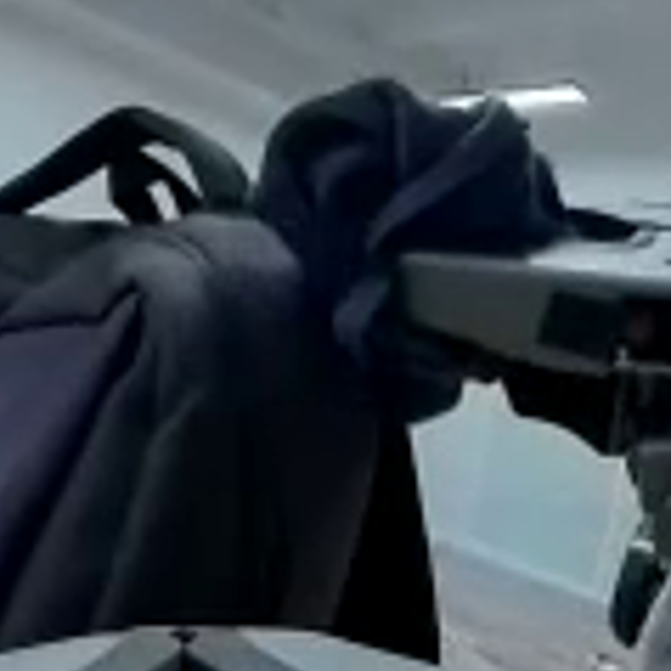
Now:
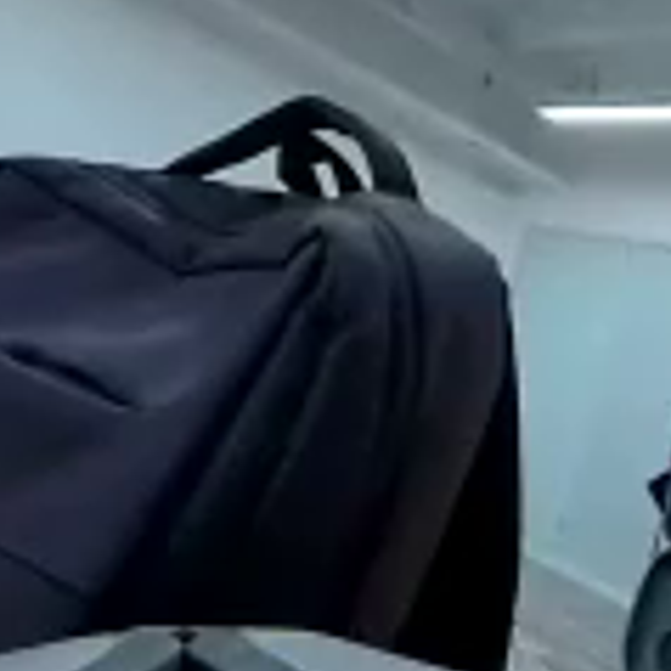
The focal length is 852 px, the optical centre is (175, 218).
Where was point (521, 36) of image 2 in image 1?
[391, 34]
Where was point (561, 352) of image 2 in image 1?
hidden
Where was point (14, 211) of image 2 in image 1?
out of view
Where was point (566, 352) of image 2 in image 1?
hidden
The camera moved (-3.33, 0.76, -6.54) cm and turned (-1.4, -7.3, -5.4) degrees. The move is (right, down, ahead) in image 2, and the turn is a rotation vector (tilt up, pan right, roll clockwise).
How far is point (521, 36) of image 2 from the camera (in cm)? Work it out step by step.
Match in image 1: (391, 34)
Lens distortion: too large to triangulate
Depth ≈ 553.8 cm
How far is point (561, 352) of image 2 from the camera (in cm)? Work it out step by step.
Match in image 1: hidden, so can't triangulate
Depth ≈ 562.9 cm
